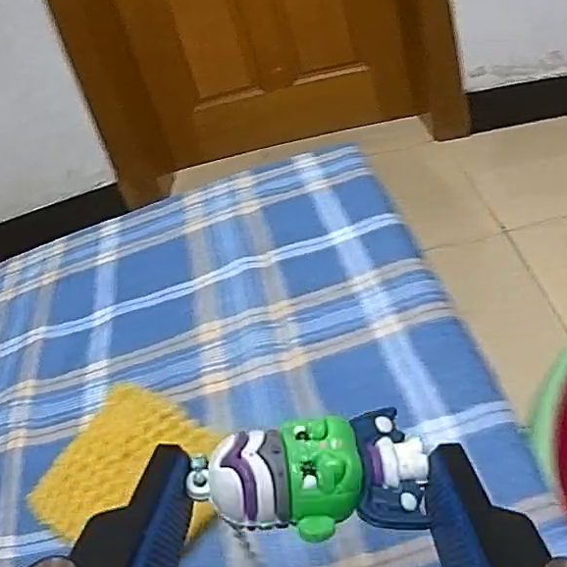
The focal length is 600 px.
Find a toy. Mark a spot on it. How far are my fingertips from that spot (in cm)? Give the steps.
Where the fingertips would meet: pixel (311, 472), depth ≈ 12.9 cm
Toy: pixel (306, 473), depth ≈ 11.7 cm
Ahead = object depth - fingertip depth = 11.7 - 12.9 = -1.2 cm
Right of the fingertips ≈ -0.1 cm
Down from the fingertips ≈ -0.3 cm
Straight-line distance = sqrt(ahead^2 + right^2 + down^2) = sqrt((-1.2)^2 + (-0.1)^2 + (-0.3)^2) = 1.2 cm
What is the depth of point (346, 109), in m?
1.744
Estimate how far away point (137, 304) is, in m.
0.348
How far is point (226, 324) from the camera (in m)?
0.315
